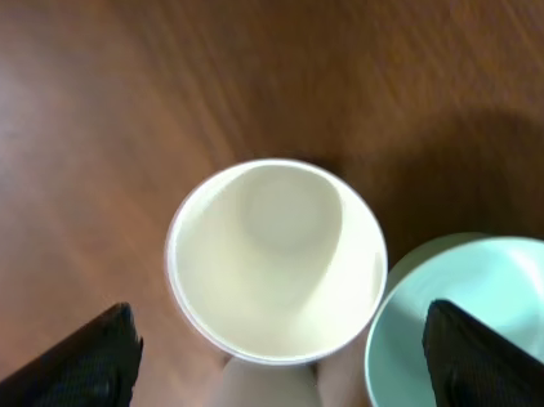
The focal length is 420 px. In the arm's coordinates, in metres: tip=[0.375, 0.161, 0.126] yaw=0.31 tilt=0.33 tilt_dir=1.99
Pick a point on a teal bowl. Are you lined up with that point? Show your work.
Teal bowl: at (524, 285)
Going straight down, the gripper lands at: (294, 207)
Gap right in the image ≈ 0.129 m
Gap up in the image ≈ -0.043 m
Image right, in the arm's axes = (cos(yaw), sin(yaw)) = (cos(0.31), sin(0.31)) = (0.952, 0.305)
Image up, in the arm's axes = (-sin(yaw), cos(yaw)) = (-0.305, 0.952)
Move = gap right × image right + gap up × image up = 0.129 × (0.952, 0.305) + (-0.043) × (-0.305, 0.952) = (0.136, -0.002) m
New position = tip + move = (0.375, 0.161) + (0.136, -0.002) = (0.511, 0.159) m
Distance to move = √(0.136² + (-0.002)²) = 0.136 m
Lined up (within 0.02 m)? 0.136 ≥ 0.02, so no
